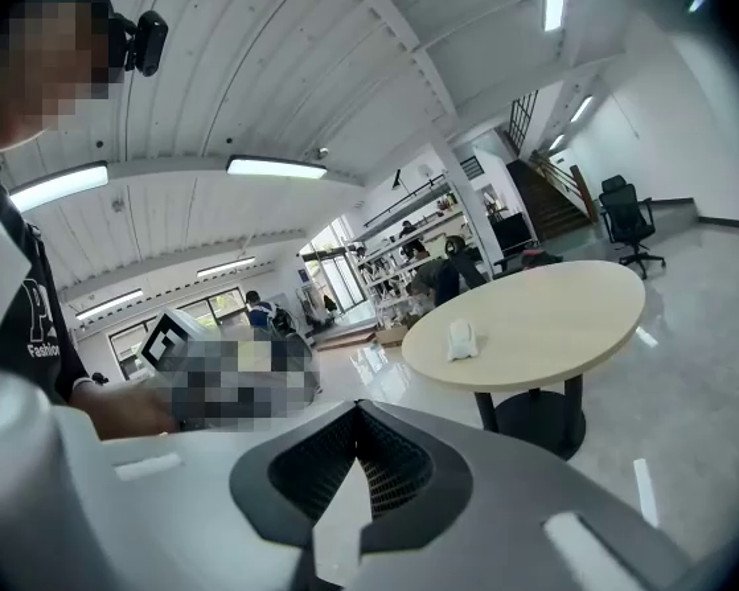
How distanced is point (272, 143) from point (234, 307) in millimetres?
4268

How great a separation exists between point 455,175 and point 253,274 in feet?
16.842

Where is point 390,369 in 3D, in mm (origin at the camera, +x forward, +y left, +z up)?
(2341, -263, -904)

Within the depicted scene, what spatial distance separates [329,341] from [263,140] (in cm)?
427.9

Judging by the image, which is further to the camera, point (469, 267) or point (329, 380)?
point (329, 380)

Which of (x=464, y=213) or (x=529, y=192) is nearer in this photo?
(x=464, y=213)

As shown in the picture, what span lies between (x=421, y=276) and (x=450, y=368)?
192.6 centimetres

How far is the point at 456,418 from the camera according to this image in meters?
1.167

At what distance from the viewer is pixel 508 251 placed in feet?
12.566

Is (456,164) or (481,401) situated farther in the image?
(456,164)

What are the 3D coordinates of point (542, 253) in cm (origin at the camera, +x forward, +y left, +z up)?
(200.0, -211.1, 53.5)

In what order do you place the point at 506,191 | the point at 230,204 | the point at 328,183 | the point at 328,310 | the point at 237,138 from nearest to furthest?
the point at 237,138, the point at 230,204, the point at 328,183, the point at 506,191, the point at 328,310

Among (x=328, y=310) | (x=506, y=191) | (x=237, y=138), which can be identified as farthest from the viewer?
(x=328, y=310)

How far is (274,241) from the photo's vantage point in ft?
13.039

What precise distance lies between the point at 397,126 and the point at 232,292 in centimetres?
516.3

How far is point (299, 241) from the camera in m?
4.683

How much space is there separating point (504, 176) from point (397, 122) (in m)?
3.176

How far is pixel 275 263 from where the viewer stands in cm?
549.3

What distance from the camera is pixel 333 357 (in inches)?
152.77

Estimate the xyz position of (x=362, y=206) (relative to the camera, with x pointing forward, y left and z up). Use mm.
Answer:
(8363, 270, 3873)

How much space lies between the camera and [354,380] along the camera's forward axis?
2476 mm

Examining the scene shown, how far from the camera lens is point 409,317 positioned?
115.99 inches

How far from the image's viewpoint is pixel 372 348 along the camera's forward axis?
343.3 centimetres
